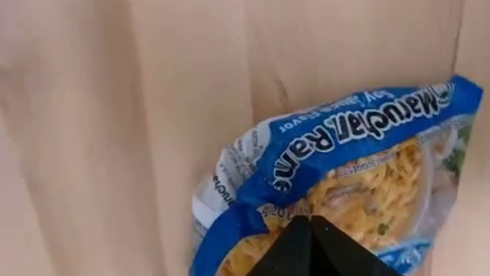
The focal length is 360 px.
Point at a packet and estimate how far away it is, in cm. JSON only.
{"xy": [353, 161], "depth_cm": 11.6}
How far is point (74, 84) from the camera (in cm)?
12.7
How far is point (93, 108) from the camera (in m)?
0.131
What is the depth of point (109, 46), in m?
0.125
